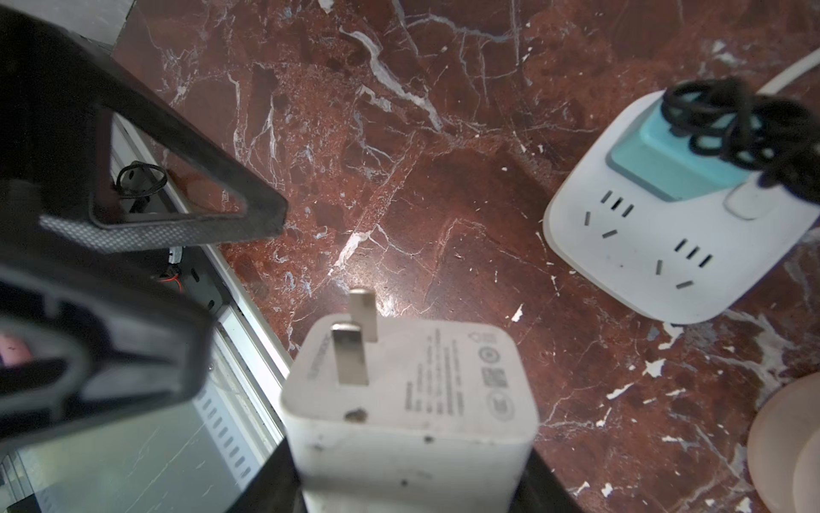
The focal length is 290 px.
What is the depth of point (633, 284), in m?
0.16
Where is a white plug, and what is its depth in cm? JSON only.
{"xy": [412, 390], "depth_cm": 6.3}
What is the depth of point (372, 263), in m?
0.24
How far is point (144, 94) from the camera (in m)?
0.09
